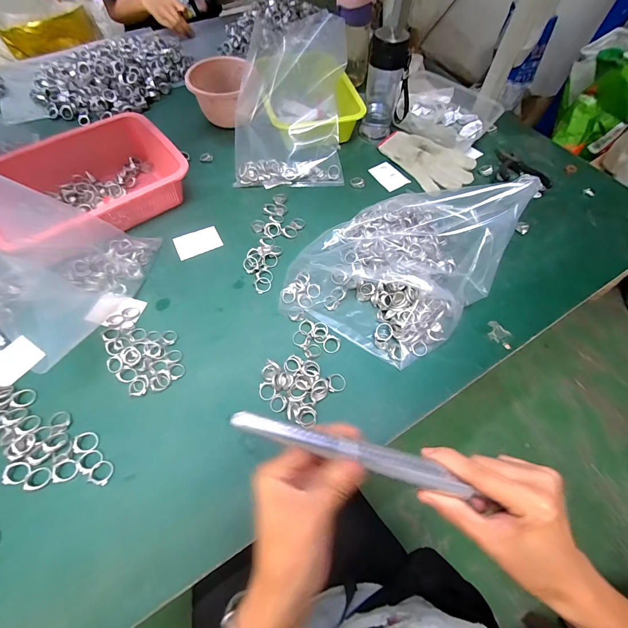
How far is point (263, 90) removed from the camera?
23.56 inches

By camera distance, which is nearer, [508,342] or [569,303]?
[508,342]

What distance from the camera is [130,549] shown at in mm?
359

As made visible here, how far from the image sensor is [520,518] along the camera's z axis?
219mm

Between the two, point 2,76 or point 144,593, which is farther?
point 2,76

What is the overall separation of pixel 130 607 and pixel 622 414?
62.69 inches

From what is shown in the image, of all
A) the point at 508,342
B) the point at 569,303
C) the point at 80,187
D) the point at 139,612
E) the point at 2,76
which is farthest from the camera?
the point at 2,76

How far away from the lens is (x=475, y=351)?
0.480m

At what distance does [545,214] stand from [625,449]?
3.461ft

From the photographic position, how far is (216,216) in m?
0.608

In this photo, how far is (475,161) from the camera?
68.5 centimetres

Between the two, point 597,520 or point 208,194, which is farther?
point 597,520

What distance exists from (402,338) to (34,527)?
497 millimetres

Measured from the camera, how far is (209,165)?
67.5cm

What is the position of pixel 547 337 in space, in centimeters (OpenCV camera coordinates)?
(90.6, 9.0, 126.9)

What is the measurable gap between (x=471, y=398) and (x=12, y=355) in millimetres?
1224

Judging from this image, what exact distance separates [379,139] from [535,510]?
746 mm

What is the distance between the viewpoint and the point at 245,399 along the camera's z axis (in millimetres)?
440

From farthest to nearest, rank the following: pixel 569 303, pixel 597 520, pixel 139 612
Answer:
pixel 597 520
pixel 569 303
pixel 139 612

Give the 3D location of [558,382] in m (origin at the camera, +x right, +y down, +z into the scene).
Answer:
(0.920, 0.255, 1.228)

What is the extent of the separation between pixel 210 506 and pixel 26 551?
7.71 inches

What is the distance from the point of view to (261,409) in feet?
1.416

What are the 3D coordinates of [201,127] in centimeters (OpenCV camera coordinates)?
(-25.2, -41.9, 73.5)
